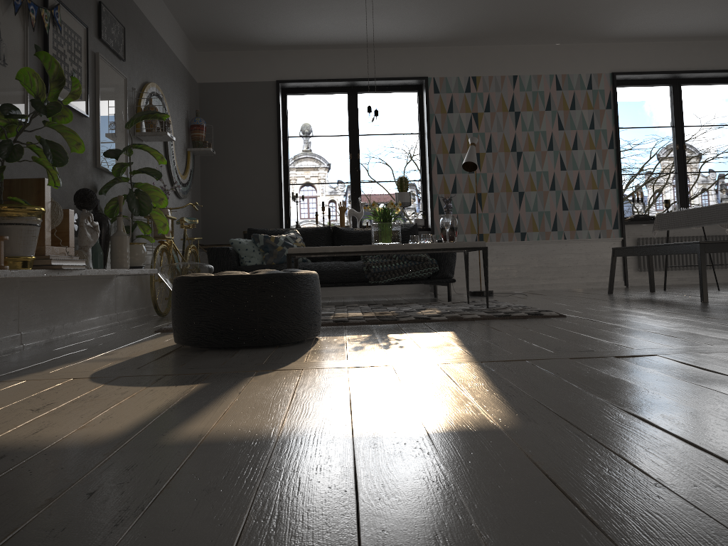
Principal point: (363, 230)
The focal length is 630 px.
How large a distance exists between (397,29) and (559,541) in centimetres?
681

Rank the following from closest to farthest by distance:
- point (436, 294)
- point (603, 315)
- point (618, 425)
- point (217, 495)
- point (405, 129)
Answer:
1. point (217, 495)
2. point (618, 425)
3. point (603, 315)
4. point (436, 294)
5. point (405, 129)

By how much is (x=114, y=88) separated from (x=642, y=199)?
6.13 metres

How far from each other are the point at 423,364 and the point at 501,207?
5.60 meters

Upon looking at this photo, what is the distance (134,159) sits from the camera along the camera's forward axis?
5.12 m

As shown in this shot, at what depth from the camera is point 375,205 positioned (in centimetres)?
482

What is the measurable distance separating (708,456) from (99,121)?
4176 millimetres

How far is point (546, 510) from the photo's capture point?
887 millimetres

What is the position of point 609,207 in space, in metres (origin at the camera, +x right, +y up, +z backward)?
(2.98, 0.27, -7.62)

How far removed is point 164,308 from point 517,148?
4.48 m

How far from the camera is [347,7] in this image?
6.41 meters

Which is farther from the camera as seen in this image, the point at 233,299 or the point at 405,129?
the point at 405,129

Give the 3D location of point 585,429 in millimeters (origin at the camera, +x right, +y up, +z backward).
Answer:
(458, -411, -1300)

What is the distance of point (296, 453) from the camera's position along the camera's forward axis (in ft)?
3.93

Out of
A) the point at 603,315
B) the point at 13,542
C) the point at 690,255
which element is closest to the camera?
the point at 13,542

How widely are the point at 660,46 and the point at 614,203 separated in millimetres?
2049

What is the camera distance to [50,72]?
2729 millimetres

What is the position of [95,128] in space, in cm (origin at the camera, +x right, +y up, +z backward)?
(-184, 70, -431)

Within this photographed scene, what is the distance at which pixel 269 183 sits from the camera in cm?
750

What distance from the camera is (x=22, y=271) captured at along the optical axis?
8.72ft

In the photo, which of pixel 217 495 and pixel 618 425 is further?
pixel 618 425

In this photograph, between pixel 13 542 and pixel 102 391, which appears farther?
pixel 102 391

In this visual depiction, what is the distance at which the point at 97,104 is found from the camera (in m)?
4.32
